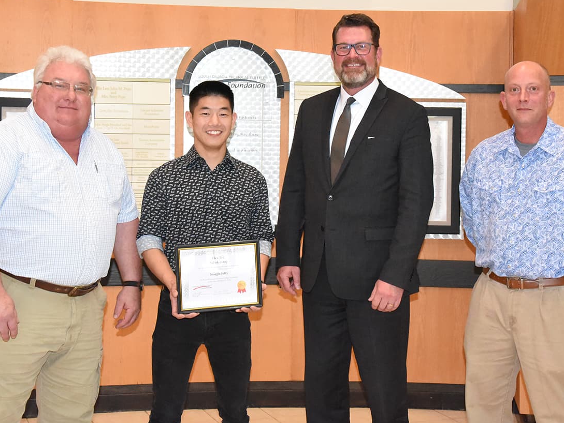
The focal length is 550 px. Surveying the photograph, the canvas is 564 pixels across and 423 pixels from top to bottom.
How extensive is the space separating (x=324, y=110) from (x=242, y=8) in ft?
5.14

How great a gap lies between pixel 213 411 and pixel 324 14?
2832 mm

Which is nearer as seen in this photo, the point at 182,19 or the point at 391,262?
the point at 391,262

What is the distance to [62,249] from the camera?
2.17 m

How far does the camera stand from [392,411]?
2.35m

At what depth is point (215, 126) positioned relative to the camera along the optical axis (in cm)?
249

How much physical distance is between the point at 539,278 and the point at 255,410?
2.17 m

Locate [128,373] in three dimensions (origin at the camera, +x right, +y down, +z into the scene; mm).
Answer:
(-1052, 1109, 3794)

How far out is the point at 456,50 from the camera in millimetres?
3786

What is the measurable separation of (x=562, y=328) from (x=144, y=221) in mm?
1974

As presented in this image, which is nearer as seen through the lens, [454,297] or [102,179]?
[102,179]

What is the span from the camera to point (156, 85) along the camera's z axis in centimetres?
370

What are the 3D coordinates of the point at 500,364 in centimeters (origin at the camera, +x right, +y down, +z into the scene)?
(107, 75, 271)

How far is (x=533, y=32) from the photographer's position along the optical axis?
3514mm

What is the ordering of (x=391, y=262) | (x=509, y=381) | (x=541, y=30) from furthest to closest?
(x=541, y=30) → (x=509, y=381) → (x=391, y=262)

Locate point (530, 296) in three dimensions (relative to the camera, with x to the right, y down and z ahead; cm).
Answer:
(116, 40, 260)

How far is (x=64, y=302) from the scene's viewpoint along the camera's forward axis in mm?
2211

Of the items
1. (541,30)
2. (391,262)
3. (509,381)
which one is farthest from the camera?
(541,30)

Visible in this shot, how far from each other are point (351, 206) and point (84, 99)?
1.20 meters

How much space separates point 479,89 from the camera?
12.4ft

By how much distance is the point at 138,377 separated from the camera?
380 centimetres

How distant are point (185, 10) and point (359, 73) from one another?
5.81 feet

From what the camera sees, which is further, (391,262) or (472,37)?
(472,37)
